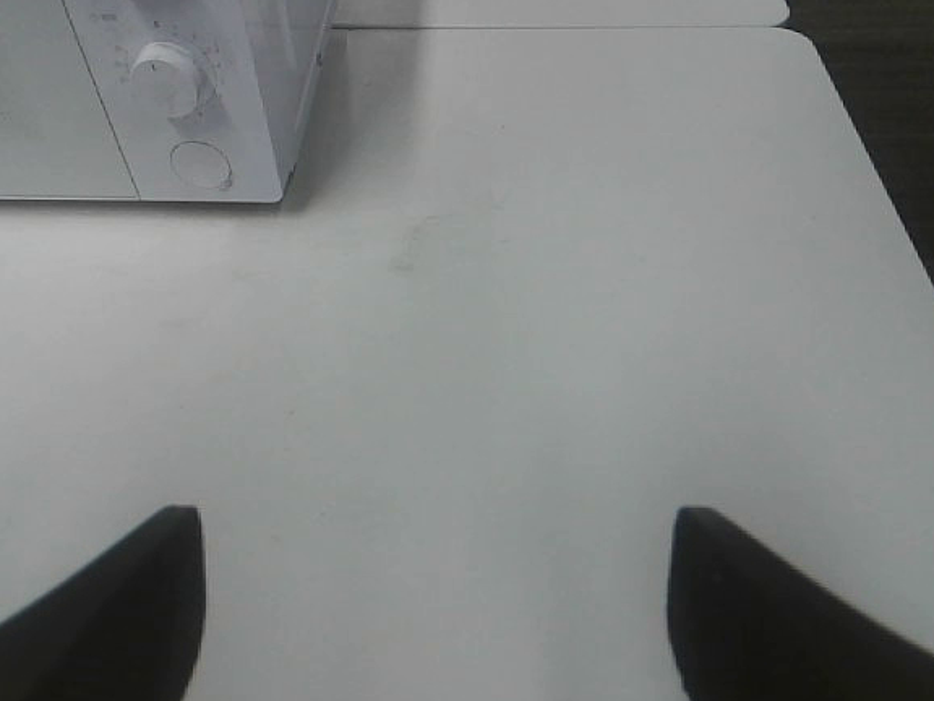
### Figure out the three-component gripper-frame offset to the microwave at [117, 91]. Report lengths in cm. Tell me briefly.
About 17.5 cm to the left, 4.5 cm up and 39.0 cm forward.

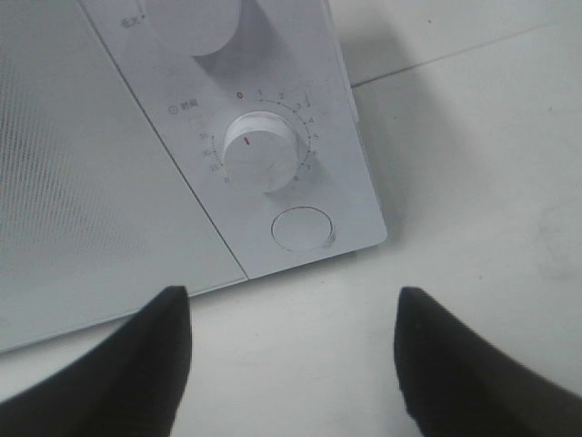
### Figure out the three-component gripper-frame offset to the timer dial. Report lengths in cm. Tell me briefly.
About 1.1 cm to the left, 1.8 cm up and 10.7 cm forward.

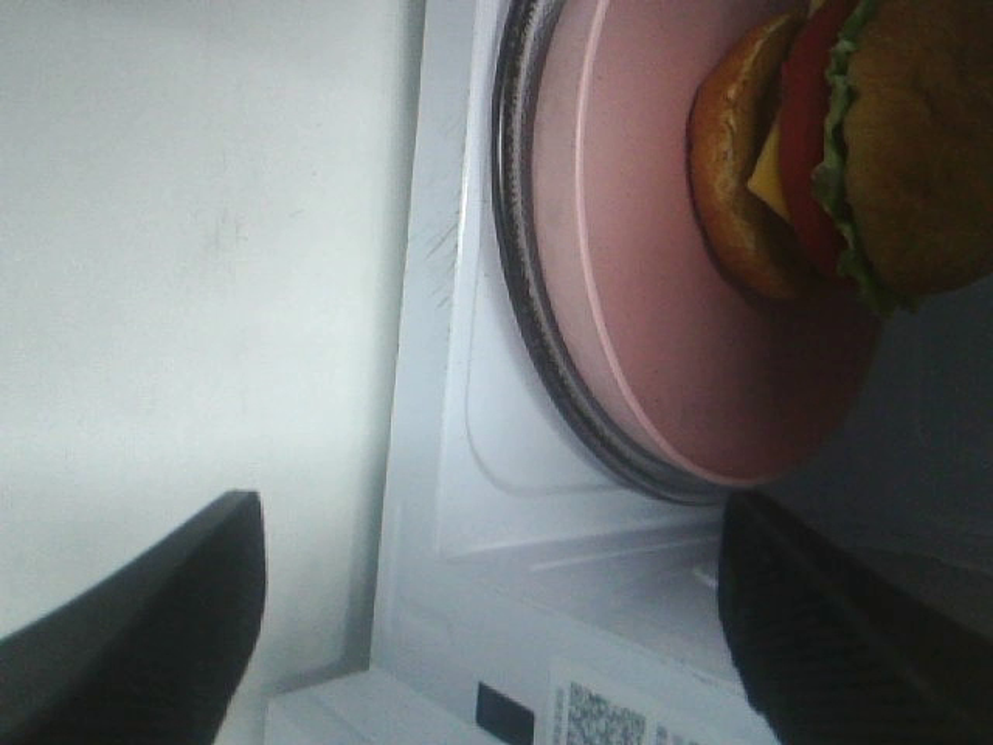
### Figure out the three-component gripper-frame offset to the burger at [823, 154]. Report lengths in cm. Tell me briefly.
About 10.4 cm to the right, 4.0 cm up and 14.2 cm forward.

